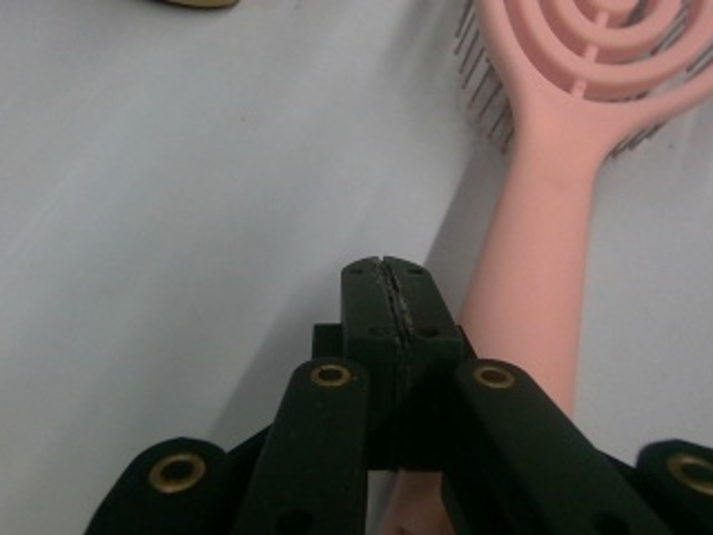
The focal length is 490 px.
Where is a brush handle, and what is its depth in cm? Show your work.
Location: (520, 317)
Opposite edges: (476, 263), (583, 276)
Size in the image = √((583 - 476)² + (276 - 263)²) = 108 px
Real size ≈ 2.3 cm
Depth = focal length · real size / size in the image = 490 · 2.3 / 108 = 10.4 cm
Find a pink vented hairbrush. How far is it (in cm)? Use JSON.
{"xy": [604, 63], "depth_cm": 12.3}
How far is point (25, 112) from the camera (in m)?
0.149
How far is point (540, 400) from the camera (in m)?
0.067
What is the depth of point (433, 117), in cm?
14.9
